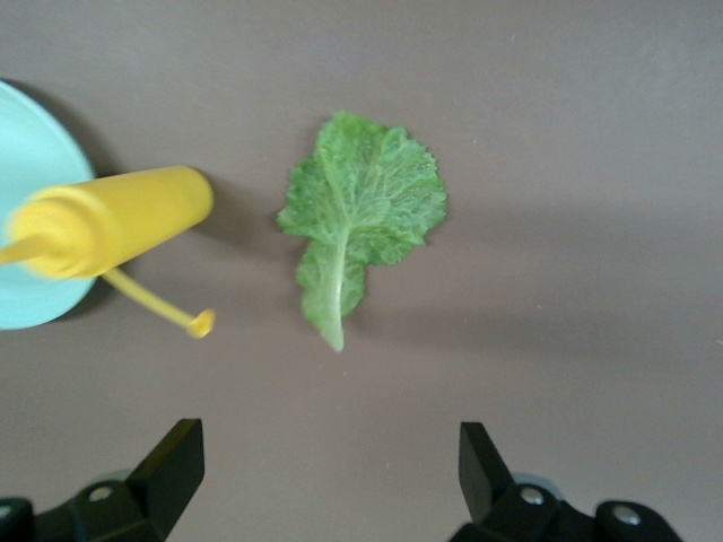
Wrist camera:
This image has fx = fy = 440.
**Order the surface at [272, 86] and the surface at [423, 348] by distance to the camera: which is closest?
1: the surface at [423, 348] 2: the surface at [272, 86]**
2

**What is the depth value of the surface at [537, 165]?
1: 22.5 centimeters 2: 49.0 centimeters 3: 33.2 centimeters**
3

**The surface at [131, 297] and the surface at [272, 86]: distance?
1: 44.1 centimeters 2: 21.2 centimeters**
2

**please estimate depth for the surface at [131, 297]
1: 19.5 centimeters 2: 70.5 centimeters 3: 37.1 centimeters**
3

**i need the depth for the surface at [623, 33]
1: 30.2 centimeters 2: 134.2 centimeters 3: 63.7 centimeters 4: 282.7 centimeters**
1

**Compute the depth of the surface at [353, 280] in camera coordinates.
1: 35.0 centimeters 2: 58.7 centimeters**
1

